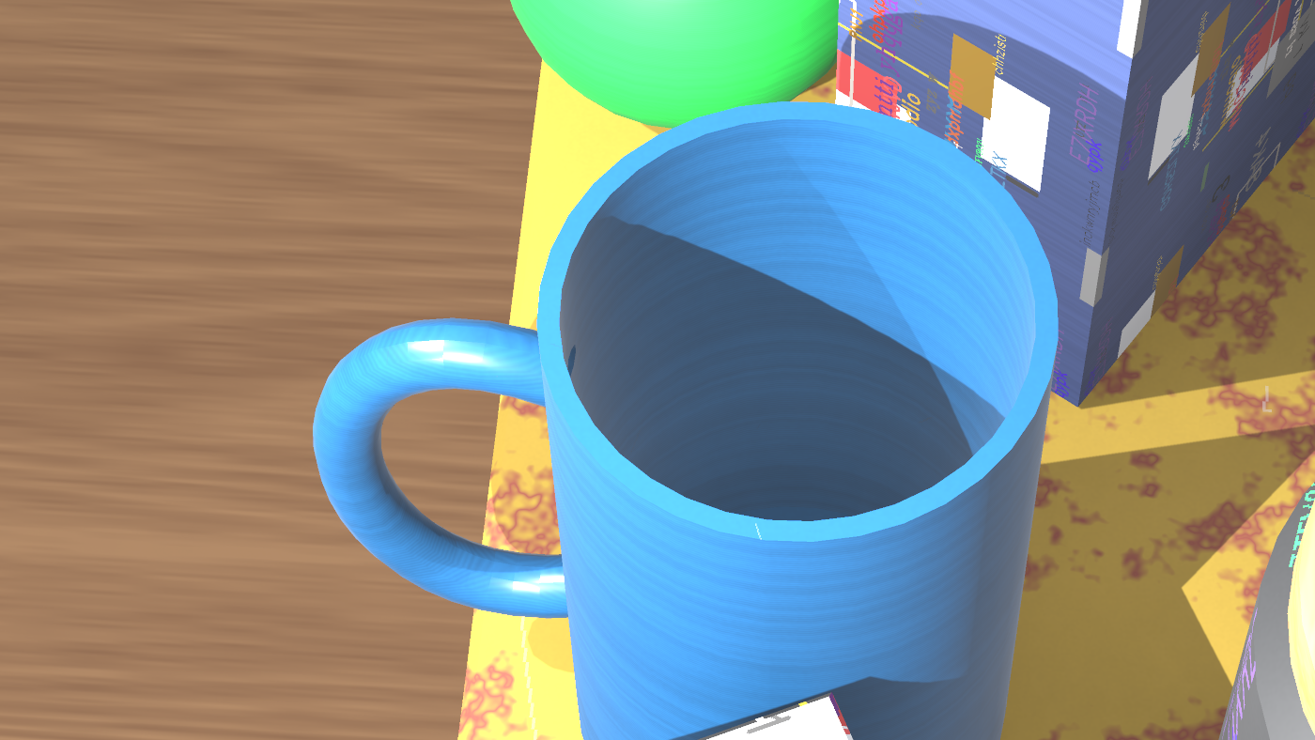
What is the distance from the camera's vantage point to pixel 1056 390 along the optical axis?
0.571 metres

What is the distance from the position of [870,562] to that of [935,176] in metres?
0.059

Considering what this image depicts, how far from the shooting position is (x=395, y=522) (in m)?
0.509

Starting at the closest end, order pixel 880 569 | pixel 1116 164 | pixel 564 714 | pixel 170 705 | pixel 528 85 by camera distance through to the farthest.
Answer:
1. pixel 880 569
2. pixel 1116 164
3. pixel 564 714
4. pixel 170 705
5. pixel 528 85

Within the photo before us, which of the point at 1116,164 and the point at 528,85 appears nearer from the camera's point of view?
the point at 1116,164

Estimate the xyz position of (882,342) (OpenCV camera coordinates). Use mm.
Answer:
(34, -4, 508)

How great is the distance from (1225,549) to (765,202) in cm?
12.1

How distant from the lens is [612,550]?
0.454 m

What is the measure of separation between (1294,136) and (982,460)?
18.3cm

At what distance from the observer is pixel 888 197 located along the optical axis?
1.558 feet

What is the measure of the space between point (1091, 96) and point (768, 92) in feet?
0.280

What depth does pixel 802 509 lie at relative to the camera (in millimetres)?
558

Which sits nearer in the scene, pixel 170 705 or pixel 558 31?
pixel 558 31

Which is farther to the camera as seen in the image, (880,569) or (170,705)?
(170,705)

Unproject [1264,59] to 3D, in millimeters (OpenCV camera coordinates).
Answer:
(99, -51, 549)

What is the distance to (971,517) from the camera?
44.1 centimetres

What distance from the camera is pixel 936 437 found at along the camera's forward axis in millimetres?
519

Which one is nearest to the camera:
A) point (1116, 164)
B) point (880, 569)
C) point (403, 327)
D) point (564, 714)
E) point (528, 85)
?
point (880, 569)

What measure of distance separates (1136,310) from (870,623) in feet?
0.441

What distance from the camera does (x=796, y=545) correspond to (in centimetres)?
43.0

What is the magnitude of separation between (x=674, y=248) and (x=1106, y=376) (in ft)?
0.390

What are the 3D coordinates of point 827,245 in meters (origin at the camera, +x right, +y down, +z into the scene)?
(0.025, -0.018, 0.490)

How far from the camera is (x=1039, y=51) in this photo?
1.641 feet
